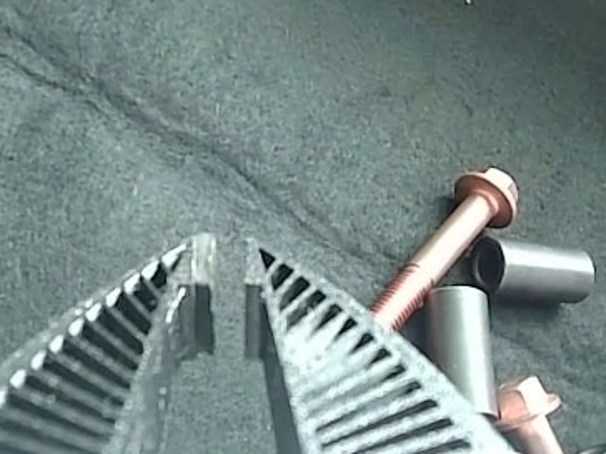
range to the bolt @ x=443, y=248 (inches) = 8
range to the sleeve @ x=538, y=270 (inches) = 8
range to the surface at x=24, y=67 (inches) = 7
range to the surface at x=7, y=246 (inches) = 7
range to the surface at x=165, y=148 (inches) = 8
